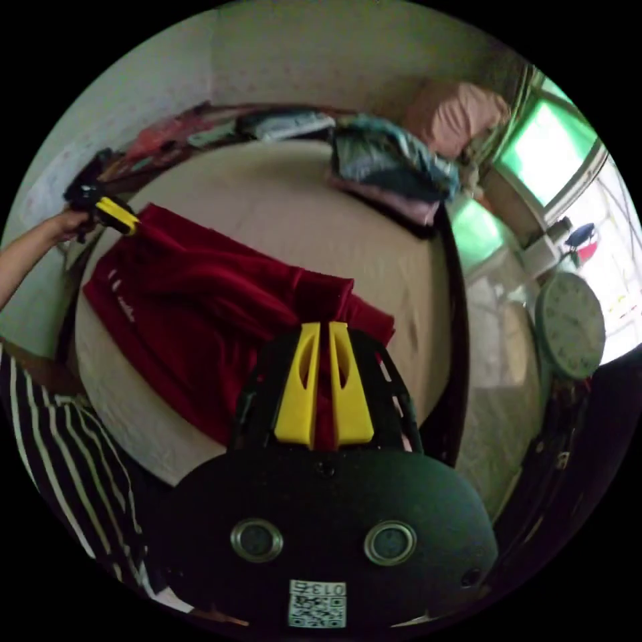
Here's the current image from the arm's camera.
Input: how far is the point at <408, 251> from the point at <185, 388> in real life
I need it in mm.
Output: 444 millimetres.
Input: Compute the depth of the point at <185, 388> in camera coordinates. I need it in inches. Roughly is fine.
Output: 8 inches.
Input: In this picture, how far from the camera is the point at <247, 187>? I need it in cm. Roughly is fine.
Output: 34 centimetres.
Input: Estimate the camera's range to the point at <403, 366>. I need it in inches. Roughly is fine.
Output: 10 inches.
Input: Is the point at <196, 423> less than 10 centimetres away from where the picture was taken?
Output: Nope.
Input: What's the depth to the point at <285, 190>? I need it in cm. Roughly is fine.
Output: 35 centimetres.
